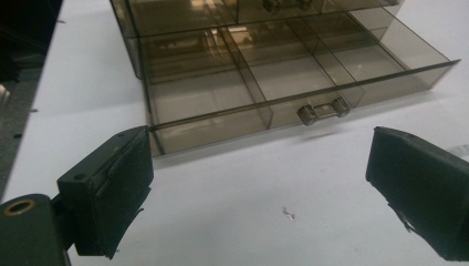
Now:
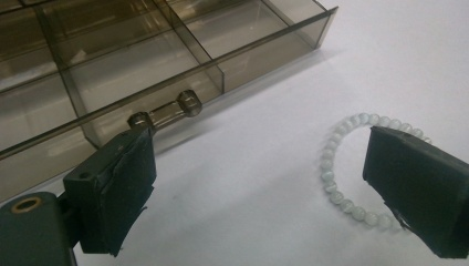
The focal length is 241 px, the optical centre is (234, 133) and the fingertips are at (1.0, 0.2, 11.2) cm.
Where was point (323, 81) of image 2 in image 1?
[435, 115]
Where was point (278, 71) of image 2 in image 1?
[395, 101]
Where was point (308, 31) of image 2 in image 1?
[421, 76]
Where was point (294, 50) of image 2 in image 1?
[408, 88]
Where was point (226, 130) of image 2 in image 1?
[357, 133]
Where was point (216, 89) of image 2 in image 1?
[354, 103]
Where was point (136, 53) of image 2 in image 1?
[285, 67]
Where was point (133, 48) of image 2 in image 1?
[282, 63]
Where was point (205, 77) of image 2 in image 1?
[352, 92]
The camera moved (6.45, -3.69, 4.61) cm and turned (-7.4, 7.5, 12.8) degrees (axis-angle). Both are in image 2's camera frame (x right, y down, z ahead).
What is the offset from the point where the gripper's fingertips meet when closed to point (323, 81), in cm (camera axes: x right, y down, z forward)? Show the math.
Same point in image 1: (435, 115)
Lens distortion: small
Without the rotation = (435, 115) rotated by (7.4, -7.5, -12.8) degrees = (380, 48)
Parallax in x = 380 - 323 = 57 px
Pixels from centre = 380 - 234 = 146 px
Depth = (focal length · move right - pixels from centre · move ahead) / parallax = (241 · 6.45 - 146 · 4.61) / 57 = (1554.45 - 673.06) / 57 = 881.39 / 57 = 15.5 cm
Right of the camera = (x - centre x) · depth / focal length = (323 - 234) · 15.5 / 241 = 5.7 cm
Down from the camera = (y - centre y) · depth / focal length = (81 - 133) · 15.5 / 241 = -3.3 cm
Offset = (right, down, depth) - fingertips = (5.7, -3.3, 15.5) - (1.0, 0.2, 11.2) = (4.7, -3.5, 4.3) cm
Between the fingers? no
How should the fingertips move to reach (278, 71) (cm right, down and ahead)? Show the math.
Same point in image 1: (395, 101)
Lens distortion: small
Without the rotation = (395, 101) rotated by (7.4, -7.5, -12.8) degrees = (344, 42)
Parallax in x = 344 - 278 = 66 px
Pixels from centre = 344 - 234 = 110 px
Depth = (focal length · move right - pixels from centre · move ahead) / parallax = (241 · 6.45 - 110 · 4.61) / 66 = (1554.45 - 507.1) / 66 = 1047.35 / 66 = 15.9 cm
Right of the camera = (x - centre x) · depth / focal length = (278 - 234) · 15.9 / 241 = 2.9 cm
Down from the camera = (y - centre y) · depth / focal length = (71 - 133) · 15.9 / 241 = -4.1 cm
Offset = (right, down, depth) - fingertips = (2.9, -4.1, 15.9) - (1.0, 0.2, 11.2) = (1.9, -4.3, 4.7) cm
Between the fingers? no
